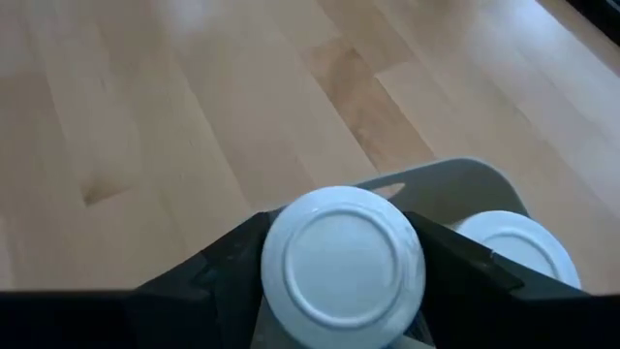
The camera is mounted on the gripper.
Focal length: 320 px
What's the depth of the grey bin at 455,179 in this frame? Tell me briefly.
Estimated at 6.3 inches.

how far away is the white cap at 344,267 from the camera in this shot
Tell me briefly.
The depth is 3.3 inches.

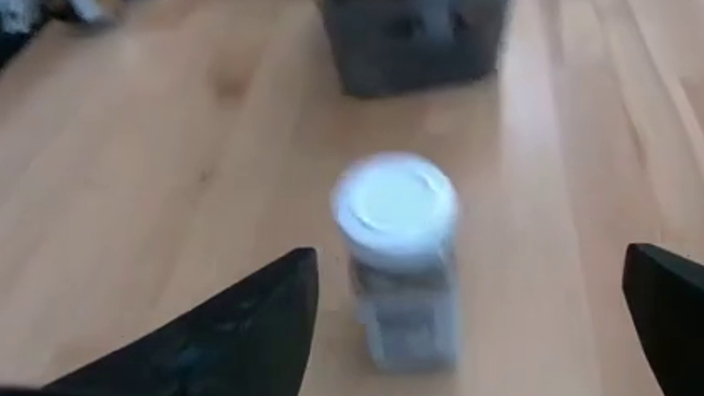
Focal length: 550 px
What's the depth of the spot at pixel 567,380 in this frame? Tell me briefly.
Estimated at 10.0 inches.

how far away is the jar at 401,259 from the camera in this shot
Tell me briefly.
The depth is 7.9 inches.

